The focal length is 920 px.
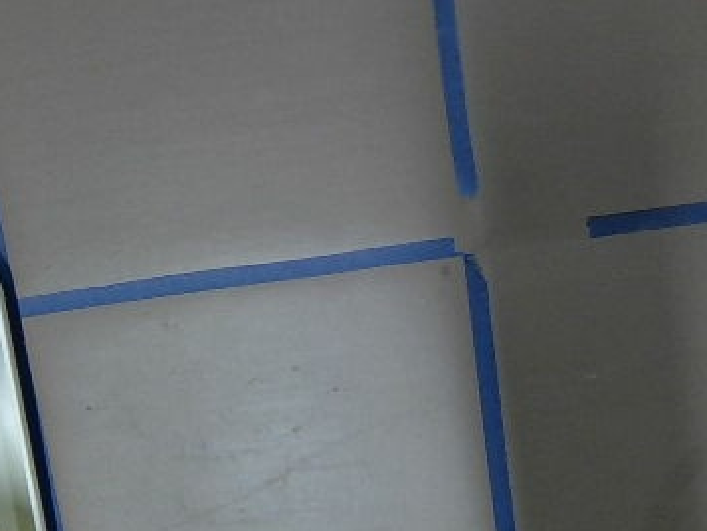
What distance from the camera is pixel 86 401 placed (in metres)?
0.481

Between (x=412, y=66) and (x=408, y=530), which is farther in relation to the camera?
(x=408, y=530)

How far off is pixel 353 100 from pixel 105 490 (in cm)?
24.4

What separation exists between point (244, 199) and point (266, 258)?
0.032m

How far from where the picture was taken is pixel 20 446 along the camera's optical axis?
1.587 feet

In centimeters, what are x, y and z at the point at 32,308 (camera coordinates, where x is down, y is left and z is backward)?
(2.2, 16.7, -47.7)

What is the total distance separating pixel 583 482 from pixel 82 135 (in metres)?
0.308

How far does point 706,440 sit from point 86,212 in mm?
333

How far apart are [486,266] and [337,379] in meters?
0.095

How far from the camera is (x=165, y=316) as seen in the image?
471mm

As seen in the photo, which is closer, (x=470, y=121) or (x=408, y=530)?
(x=470, y=121)

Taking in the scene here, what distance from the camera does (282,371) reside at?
469 mm

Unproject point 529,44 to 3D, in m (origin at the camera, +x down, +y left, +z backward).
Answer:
(-0.104, -0.083, -0.439)

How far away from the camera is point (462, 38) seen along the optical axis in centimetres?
44.1

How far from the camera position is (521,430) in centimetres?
46.3

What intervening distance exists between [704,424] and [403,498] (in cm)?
15.6

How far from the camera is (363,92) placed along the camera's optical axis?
1.470 feet

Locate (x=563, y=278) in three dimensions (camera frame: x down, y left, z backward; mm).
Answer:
(6, -103, -452)

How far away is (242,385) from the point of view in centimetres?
47.2

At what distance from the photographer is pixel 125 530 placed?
48.8cm
